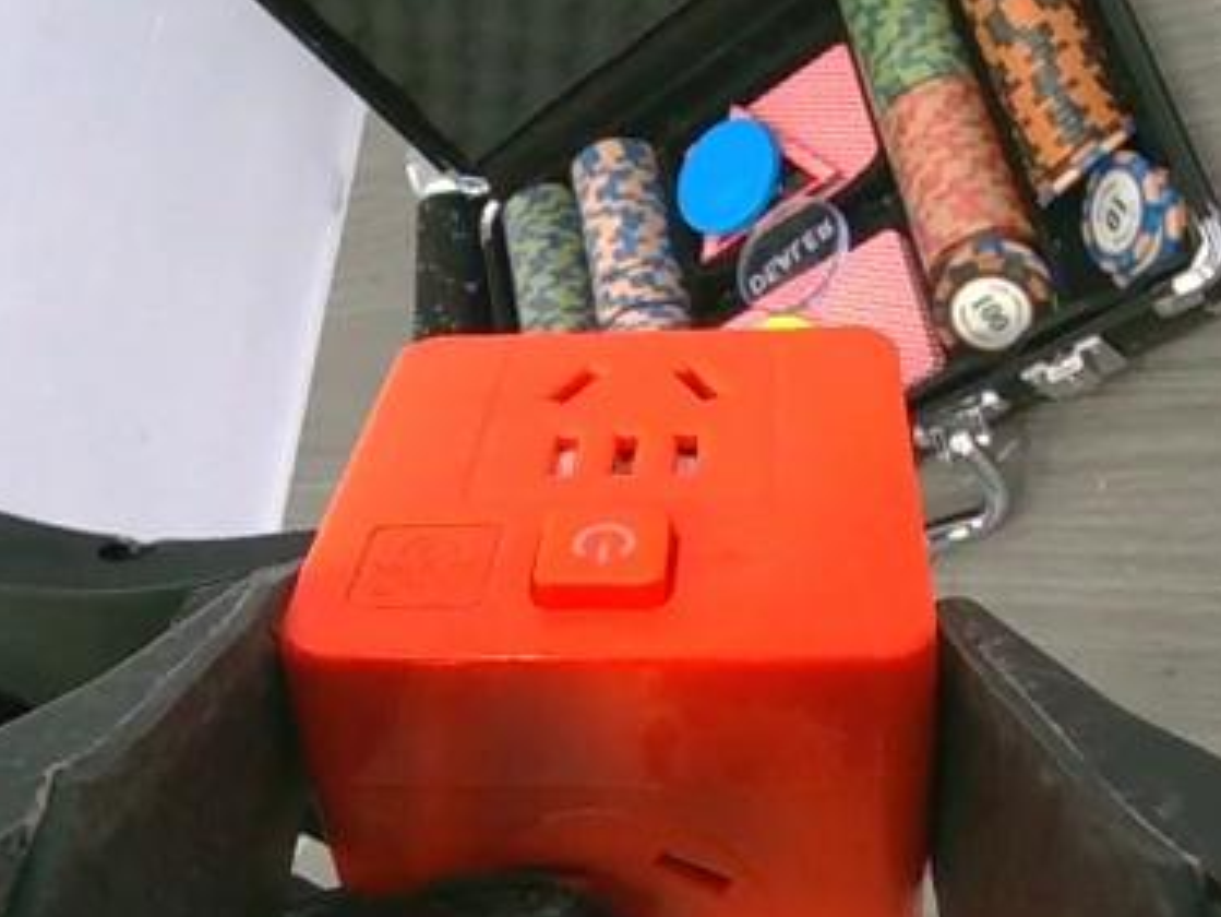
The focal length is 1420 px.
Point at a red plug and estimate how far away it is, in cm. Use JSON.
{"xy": [613, 600], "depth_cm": 12.5}
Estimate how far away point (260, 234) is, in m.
0.86
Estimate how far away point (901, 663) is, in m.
0.12
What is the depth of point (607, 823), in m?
0.13
